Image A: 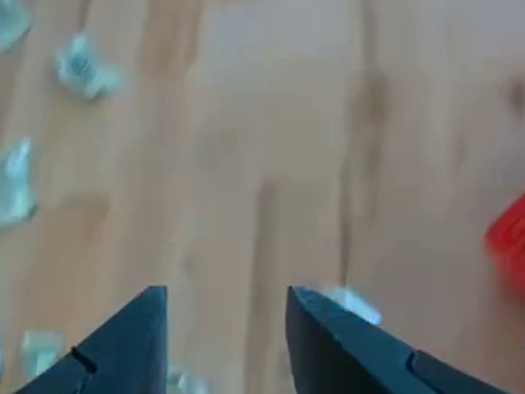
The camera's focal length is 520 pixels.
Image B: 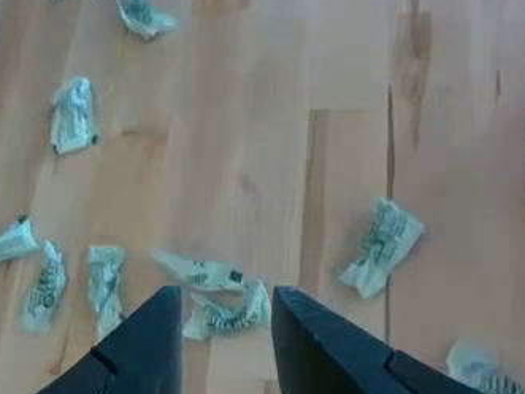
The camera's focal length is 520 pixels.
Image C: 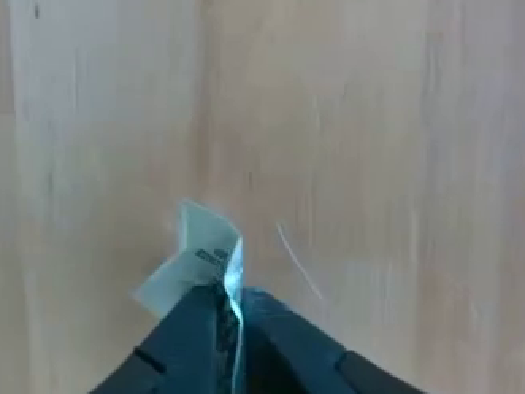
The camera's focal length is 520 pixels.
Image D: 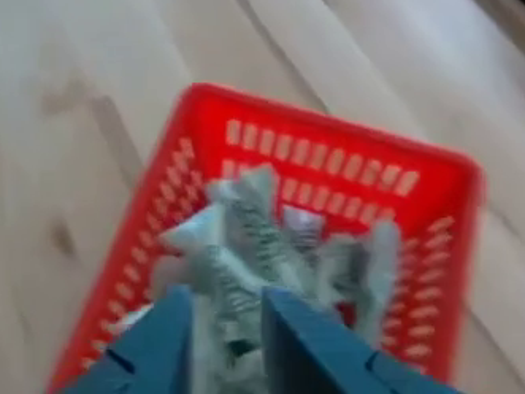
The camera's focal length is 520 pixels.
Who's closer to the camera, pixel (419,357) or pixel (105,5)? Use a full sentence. Pixel (419,357) and pixel (105,5) differ in depth, and the closer of them is pixel (419,357).
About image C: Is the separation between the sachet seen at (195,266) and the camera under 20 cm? Yes.
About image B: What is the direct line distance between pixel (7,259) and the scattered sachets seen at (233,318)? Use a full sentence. Going straight from pixel (7,259) to the scattered sachets seen at (233,318) covers 15.5 cm.
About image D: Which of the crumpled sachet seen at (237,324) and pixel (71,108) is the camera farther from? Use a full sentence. Between the crumpled sachet seen at (237,324) and pixel (71,108), the more distant from the lens is pixel (71,108).
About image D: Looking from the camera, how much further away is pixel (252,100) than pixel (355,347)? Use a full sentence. Compared with pixel (355,347), pixel (252,100) is farther from the lens by 11.8 cm.
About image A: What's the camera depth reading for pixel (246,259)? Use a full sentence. The scene depth at pixel (246,259) is 26.9 cm.
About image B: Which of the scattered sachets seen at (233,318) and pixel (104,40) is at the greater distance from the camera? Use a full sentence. As for the scattered sachets seen at (233,318) and pixel (104,40), the farther away is pixel (104,40).
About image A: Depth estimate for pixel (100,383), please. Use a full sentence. Pixel (100,383) lies at roughly 6.2 cm from the camera.
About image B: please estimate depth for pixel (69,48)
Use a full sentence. The scene depth at pixel (69,48) is 37.0 cm.
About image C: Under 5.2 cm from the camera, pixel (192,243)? No.
